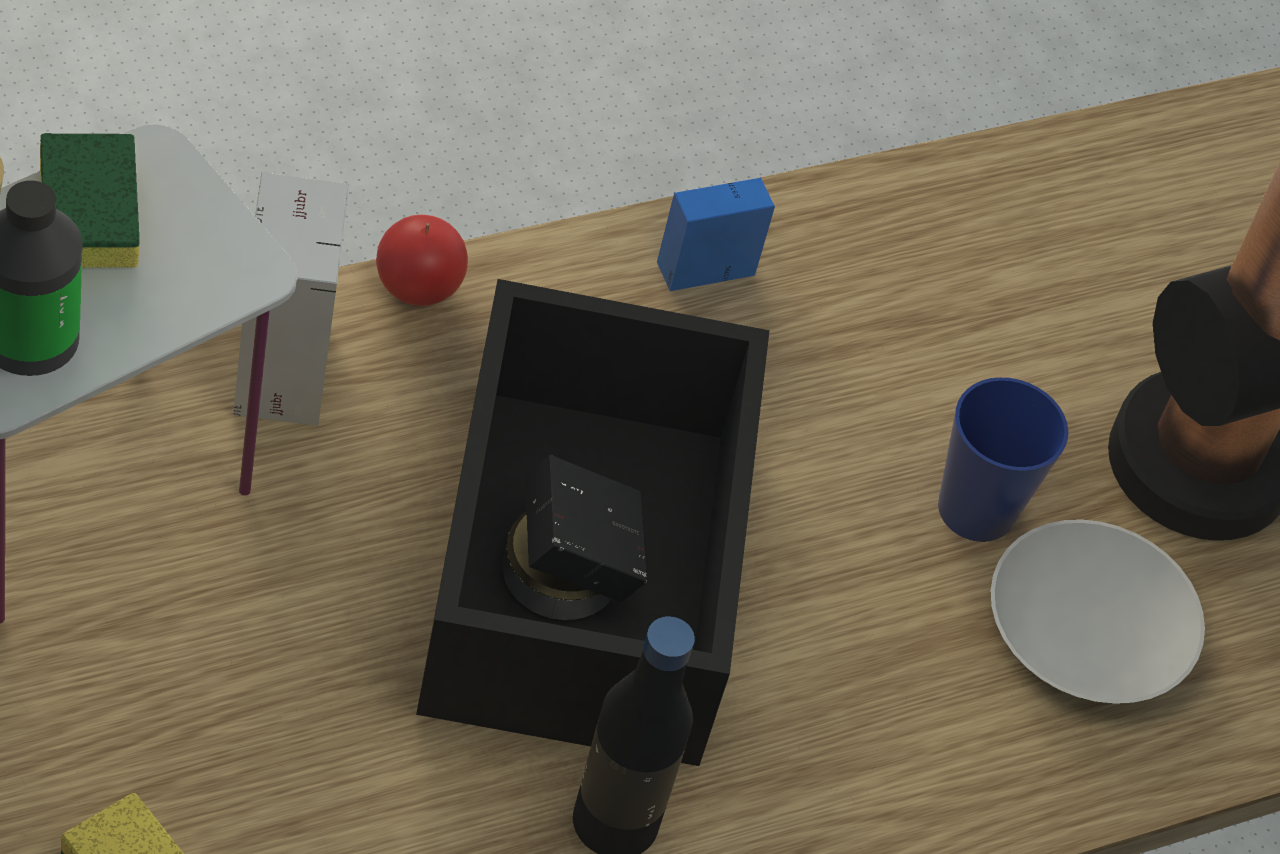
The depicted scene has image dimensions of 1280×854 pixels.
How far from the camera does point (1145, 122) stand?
2.708m

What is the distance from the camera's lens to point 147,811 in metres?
2.145

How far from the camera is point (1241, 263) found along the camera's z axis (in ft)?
7.538

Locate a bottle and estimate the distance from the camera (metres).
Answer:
[637, 747], 2.097 metres

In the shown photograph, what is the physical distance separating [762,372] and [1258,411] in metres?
0.359

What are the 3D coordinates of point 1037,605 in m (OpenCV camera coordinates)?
(0.292, 0.131, 2.387)

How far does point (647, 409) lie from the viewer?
7.935 feet

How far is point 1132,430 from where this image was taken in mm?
2460

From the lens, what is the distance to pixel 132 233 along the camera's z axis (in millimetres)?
2123

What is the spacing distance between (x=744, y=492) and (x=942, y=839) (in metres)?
0.277

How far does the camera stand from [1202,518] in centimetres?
242.8

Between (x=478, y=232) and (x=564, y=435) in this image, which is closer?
(x=564, y=435)

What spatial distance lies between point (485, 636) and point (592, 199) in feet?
5.462

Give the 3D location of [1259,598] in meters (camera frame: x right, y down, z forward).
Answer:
(0.462, 0.128, 2.428)

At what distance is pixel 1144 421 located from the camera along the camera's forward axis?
2.468 m

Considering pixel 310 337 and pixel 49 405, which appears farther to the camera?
pixel 310 337

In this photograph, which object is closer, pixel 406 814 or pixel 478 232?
pixel 406 814

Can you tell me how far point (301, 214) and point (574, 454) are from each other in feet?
0.919
